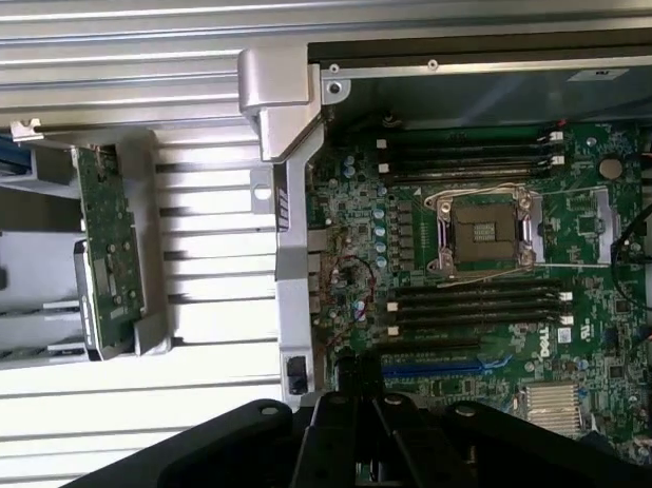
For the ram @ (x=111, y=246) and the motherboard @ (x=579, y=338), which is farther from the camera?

The motherboard

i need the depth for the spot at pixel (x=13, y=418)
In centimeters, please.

Around 37.3 centimeters

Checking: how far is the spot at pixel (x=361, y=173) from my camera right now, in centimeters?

Around 36.3 centimeters

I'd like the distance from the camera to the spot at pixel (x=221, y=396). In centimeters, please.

Around 37.1 centimeters

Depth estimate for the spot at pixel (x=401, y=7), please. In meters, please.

Around 0.366 meters

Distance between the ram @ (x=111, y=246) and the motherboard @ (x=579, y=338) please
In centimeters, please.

Around 40.1 centimeters

